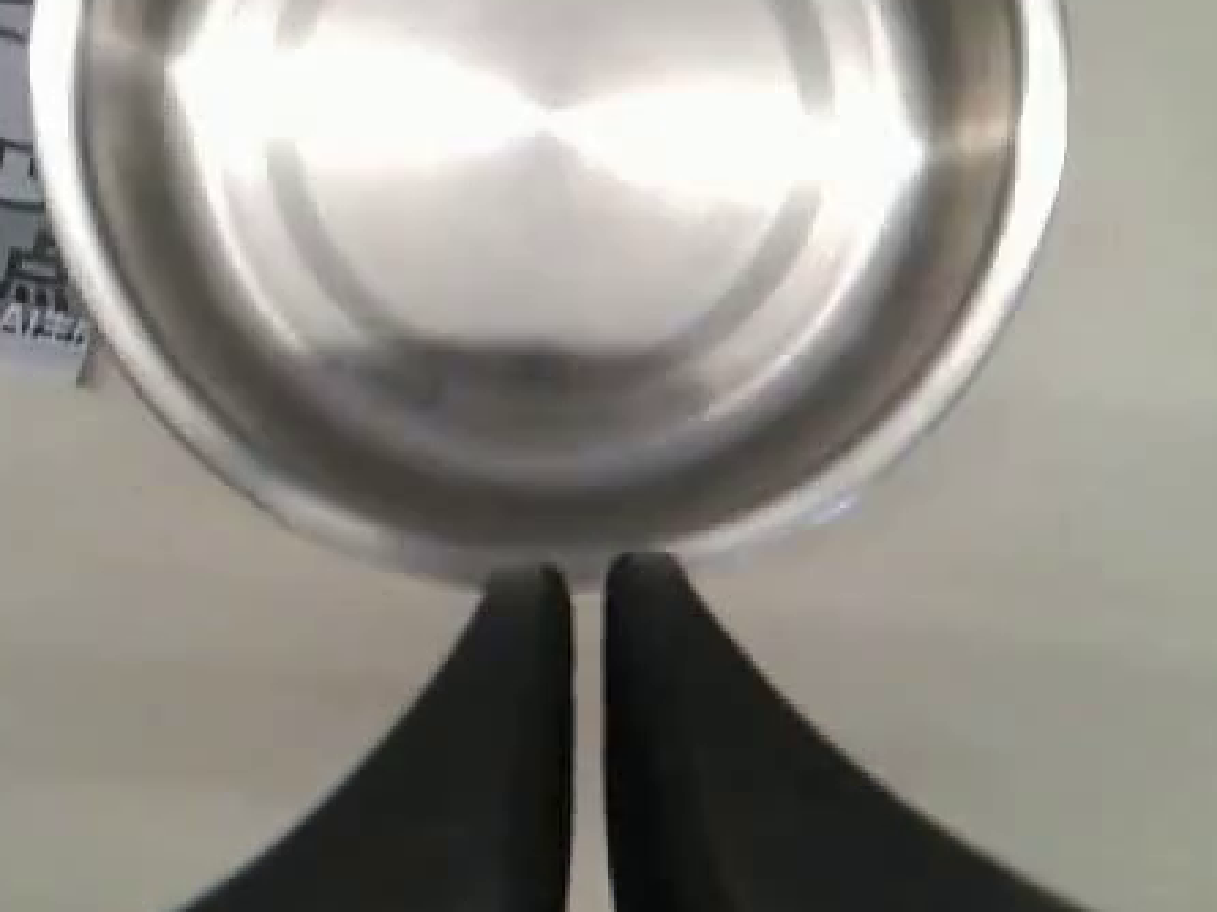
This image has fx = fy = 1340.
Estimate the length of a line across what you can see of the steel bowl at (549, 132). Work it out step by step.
Actual size: about 17.5 cm
Edges: (39, 161), (1062, 161)
Size in pixels = 1062 - 39 = 1023 px
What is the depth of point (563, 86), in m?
0.275
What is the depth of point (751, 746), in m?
0.082
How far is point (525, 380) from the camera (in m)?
0.279
